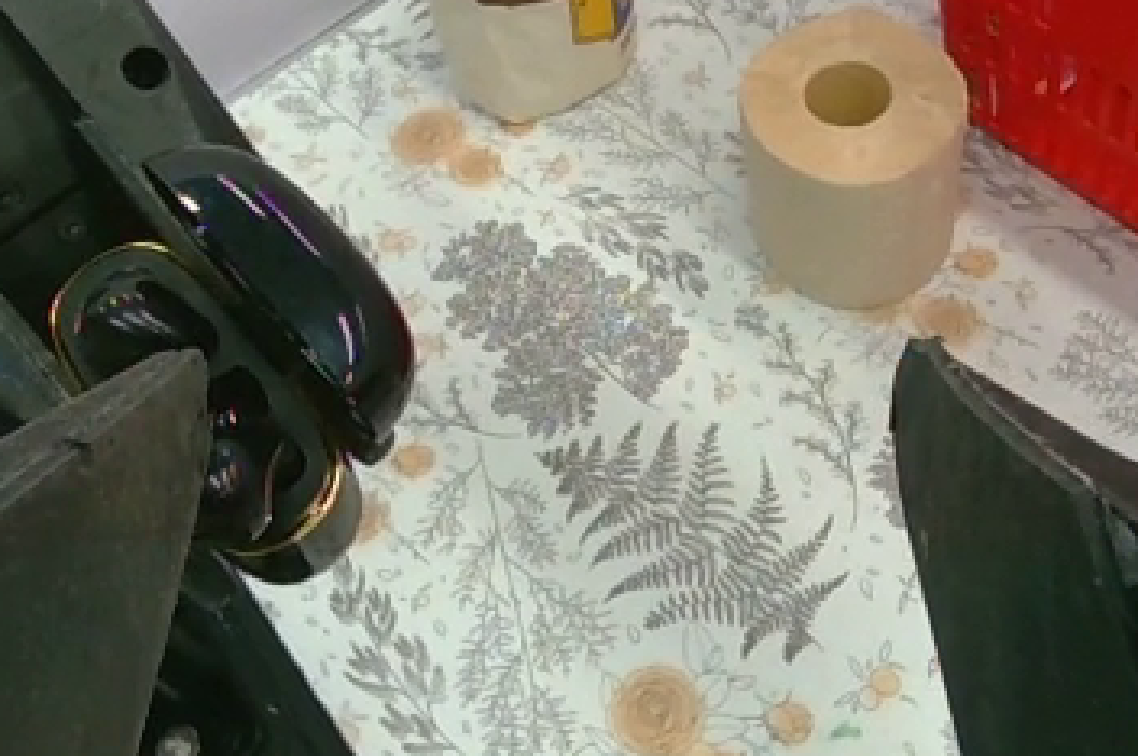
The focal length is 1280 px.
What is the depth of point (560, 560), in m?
0.598
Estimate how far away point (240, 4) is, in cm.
84.4
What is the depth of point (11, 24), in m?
0.218
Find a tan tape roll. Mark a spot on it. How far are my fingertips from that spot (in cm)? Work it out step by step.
Where the fingertips would meet: pixel (548, 381), depth ≈ 14.9 cm
Tan tape roll: pixel (851, 105), depth ≈ 61.2 cm
Ahead = object depth − fingertip depth = 61.2 − 14.9 = 46.3 cm
Right of the fingertips ≈ 14.2 cm
Down from the fingertips ≈ -7.3 cm
Distance = √(ahead² + right² + down²) = √(46.3² + 14.2² + (-7.3)²) = 49.0 cm
